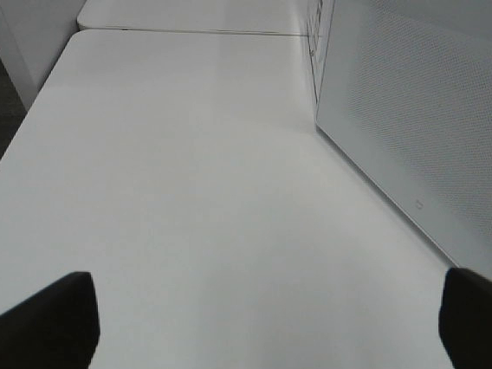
In the gripper frame, how far must I translate up or down so I'm aligned with the microwave at (x=432, y=88)?
A) 2.5 cm up B) 2.5 cm down
Answer: A
Tell me which way, left or right, the TCP should go for the microwave at (x=432, y=88).
A) right B) left
Answer: A
How far does the microwave at (x=432, y=88) lie from the point of view of this shot?
A) 34.7 cm B) 70.9 cm
Answer: A
